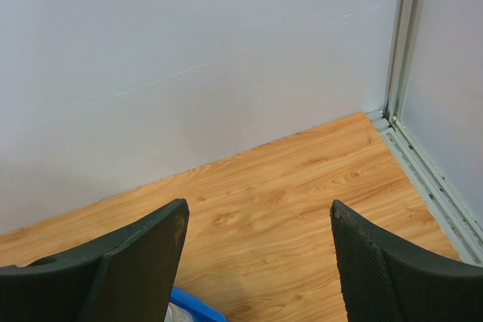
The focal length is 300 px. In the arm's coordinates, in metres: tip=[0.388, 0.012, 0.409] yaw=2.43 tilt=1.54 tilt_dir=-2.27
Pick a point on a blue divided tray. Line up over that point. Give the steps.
Blue divided tray: at (203, 315)
Going straight down, the gripper lands: below the image
Gap right in the image ≈ -0.155 m
Gap up in the image ≈ 0.022 m
Image right, in the arm's axes = (cos(yaw), sin(yaw)) = (cos(2.43), sin(2.43)) = (-0.757, 0.653)
Image up, in the arm's axes = (-sin(yaw), cos(yaw)) = (-0.653, -0.757)
Move = gap right × image right + gap up × image up = -0.155 × (-0.757, 0.653) + 0.022 × (-0.653, -0.757) = (0.103, -0.118) m
Target = tip + move = (0.388, 0.012) + (0.103, -0.118) = (0.491, -0.106) m
Distance to move = √(0.103² + (-0.118)²) = 0.157 m
Already lined up (within 0.02 m)? 0.157 ≥ 0.02, so no
